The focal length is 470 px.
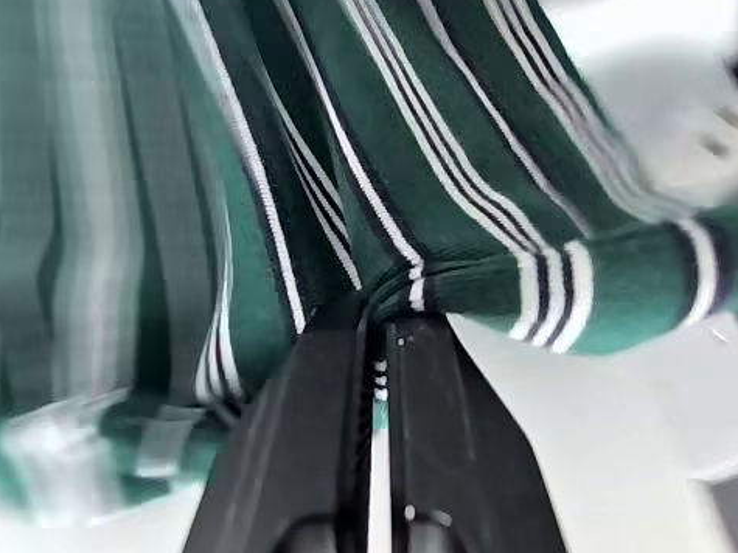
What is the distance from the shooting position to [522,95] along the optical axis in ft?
0.382

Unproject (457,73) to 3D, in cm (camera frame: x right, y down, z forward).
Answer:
(2.2, -5.0, 11.6)

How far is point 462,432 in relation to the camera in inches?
2.34

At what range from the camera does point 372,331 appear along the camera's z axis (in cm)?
7.6

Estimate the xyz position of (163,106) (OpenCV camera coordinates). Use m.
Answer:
(-0.053, -0.044, 0.126)

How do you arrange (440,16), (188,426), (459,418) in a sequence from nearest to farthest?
(459,418), (188,426), (440,16)

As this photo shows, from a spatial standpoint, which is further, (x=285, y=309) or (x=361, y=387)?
(x=285, y=309)

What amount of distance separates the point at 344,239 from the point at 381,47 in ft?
0.168

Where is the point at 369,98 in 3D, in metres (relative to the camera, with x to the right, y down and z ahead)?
(0.000, -0.042, 0.111)

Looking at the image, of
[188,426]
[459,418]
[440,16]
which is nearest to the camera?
[459,418]

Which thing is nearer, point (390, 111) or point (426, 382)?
point (426, 382)

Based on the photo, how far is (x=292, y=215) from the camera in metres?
0.103

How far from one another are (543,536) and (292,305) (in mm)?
62

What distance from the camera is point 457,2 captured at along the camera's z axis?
0.123m

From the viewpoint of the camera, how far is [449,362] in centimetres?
6.7

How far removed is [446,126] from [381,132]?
0.051 feet

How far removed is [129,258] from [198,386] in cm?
3.8

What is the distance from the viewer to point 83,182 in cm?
12.3

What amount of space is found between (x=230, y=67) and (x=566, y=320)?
97 mm

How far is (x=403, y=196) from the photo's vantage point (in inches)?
4.00

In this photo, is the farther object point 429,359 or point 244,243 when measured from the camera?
point 244,243

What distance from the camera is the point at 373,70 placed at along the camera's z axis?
0.114m

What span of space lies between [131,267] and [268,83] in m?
0.054
